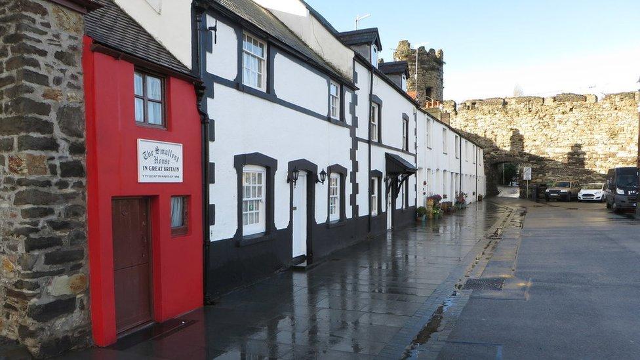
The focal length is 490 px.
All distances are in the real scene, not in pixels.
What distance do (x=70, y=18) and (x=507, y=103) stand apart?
4247 centimetres

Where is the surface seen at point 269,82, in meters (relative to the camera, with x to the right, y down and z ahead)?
(-1.06, -2.03, 10.13)

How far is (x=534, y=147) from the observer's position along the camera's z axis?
42.3m

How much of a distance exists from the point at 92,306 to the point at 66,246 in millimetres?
834

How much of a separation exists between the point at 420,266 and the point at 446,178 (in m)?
19.1

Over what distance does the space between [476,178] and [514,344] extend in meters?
36.1

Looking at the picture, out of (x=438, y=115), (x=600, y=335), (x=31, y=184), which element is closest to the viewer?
(x=31, y=184)

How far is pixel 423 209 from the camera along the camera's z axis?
75.7 feet

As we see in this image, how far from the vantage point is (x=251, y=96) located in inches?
372

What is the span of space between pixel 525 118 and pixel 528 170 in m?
4.92

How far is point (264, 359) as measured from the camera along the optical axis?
5.68m

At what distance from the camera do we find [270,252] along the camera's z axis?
1018 cm

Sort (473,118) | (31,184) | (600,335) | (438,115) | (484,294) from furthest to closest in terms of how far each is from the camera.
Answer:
1. (473,118)
2. (438,115)
3. (484,294)
4. (600,335)
5. (31,184)

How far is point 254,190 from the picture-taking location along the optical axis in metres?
9.78

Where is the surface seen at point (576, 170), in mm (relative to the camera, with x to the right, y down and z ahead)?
(21591, -829, 40906)

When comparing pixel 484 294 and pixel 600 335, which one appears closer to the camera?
pixel 600 335

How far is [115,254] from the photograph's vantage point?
252 inches

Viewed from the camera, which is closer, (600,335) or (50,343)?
(50,343)

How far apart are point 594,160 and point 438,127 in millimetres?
20435

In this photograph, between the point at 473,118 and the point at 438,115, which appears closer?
the point at 438,115

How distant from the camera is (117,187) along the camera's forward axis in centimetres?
619

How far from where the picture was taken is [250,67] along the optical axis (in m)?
9.65

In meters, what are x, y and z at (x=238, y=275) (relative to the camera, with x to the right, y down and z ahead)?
(-1.51, 1.76, 9.00)
